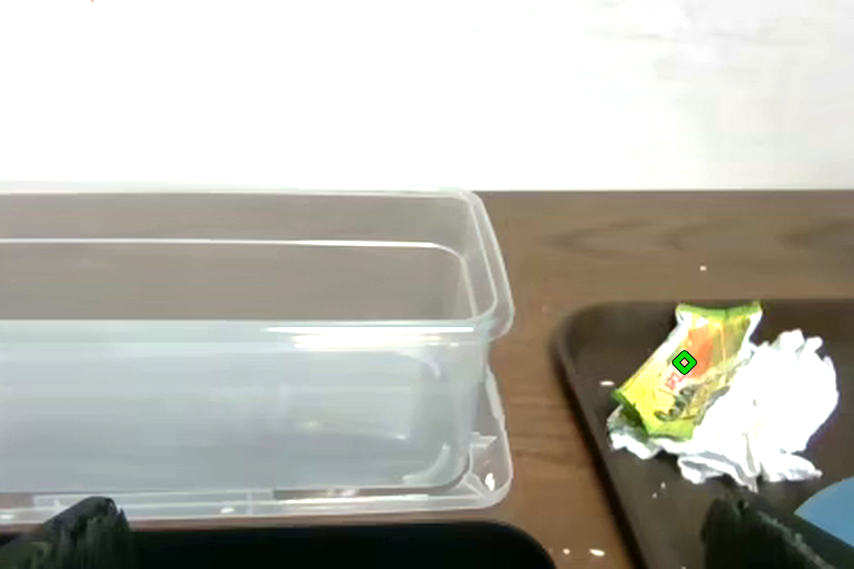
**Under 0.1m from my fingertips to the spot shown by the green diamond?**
no

